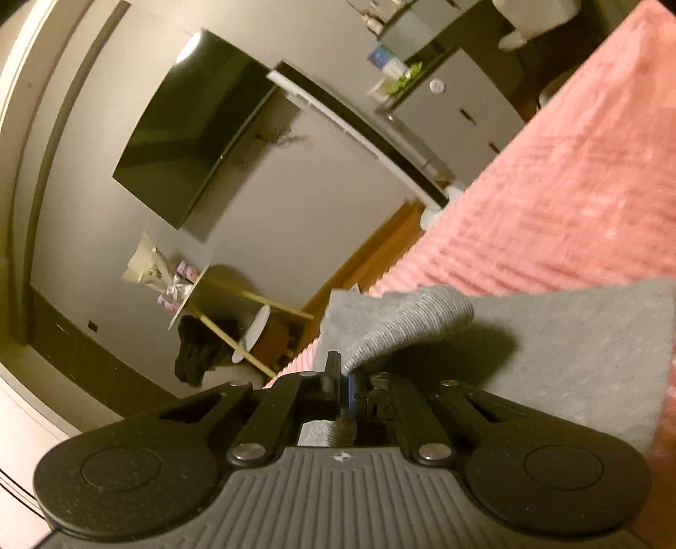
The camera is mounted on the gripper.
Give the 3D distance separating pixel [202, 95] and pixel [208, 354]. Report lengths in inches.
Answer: Approximately 58.5 in.
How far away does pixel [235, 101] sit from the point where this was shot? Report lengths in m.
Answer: Depth: 1.305 m.
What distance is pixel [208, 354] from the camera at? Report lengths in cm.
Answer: Its depth is about 173.9 cm.
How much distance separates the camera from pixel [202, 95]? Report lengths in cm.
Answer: Maybe 126.6 cm.
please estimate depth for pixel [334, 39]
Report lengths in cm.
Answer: Around 118.7 cm.
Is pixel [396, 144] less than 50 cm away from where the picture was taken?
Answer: nope
